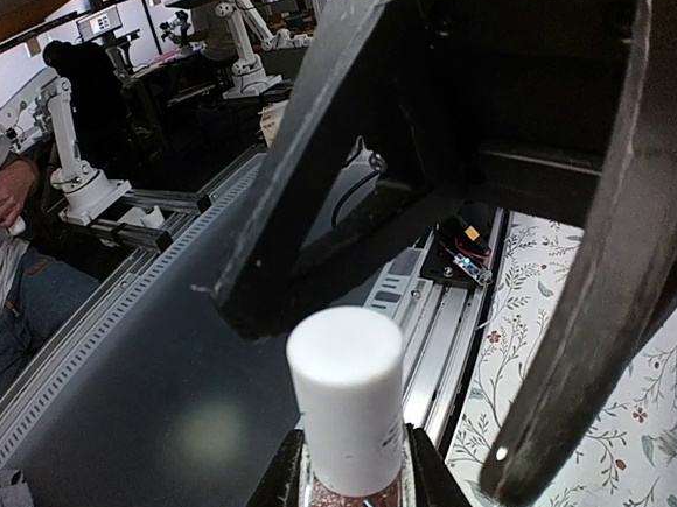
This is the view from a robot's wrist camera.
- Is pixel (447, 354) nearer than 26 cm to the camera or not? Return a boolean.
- false
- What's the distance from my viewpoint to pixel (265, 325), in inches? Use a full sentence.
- Pixel (265, 325) is at a depth of 2.6 in.
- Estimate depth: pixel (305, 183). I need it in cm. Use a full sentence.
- The range from the camera to pixel (305, 183) is 6.6 cm.
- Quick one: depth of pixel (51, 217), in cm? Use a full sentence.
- The distance from the camera to pixel (51, 217) is 235.5 cm.
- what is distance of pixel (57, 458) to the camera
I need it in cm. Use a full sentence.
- Along the camera's viewing axis, pixel (57, 458) is 35.0 cm out.
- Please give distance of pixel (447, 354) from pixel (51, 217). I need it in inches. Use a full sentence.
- Measured in 3D, the distance from pixel (447, 354) to pixel (51, 217) is 116.6 in.
